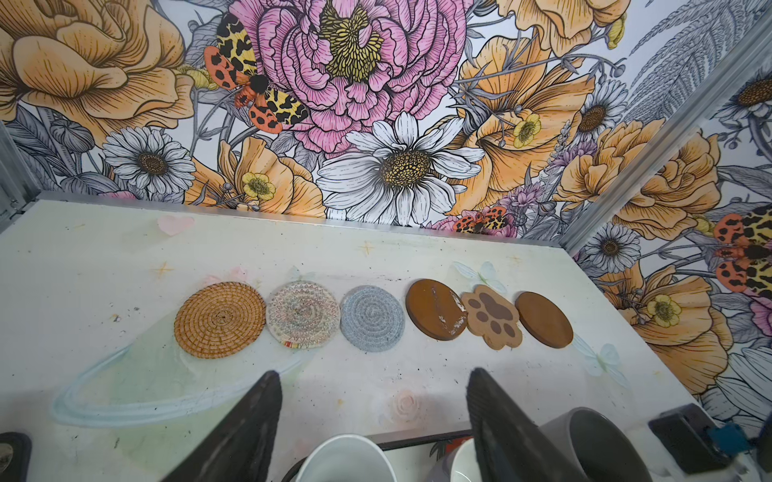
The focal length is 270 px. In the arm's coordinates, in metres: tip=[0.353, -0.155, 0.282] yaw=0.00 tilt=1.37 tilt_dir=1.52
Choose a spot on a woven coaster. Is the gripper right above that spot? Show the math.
Woven coaster: pixel (221, 317)
Going straight down, the gripper lands: below the picture
Gap right in the picture ≈ -0.141 m
Gap up in the picture ≈ 0.181 m
Picture right, in the arm's axes = (cos(yaw), sin(yaw)) = (cos(0.00), sin(0.00)) = (1.000, 0.000)
Picture up, in the arm's axes = (-sin(yaw), cos(yaw)) = (0.000, 1.000)
Move = gap right × picture right + gap up × picture up = -0.141 × (1.000, 0.000) + 0.181 × (0.000, 1.000) = (-0.141, 0.181) m
New position = tip + move = (0.353, -0.155) + (-0.141, 0.181) = (0.212, 0.026) m
Length of the move = √((-0.141)² + 0.181²) = 0.229 m
Lined up (within 0.02 m)? 0.229 ≥ 0.02, so no
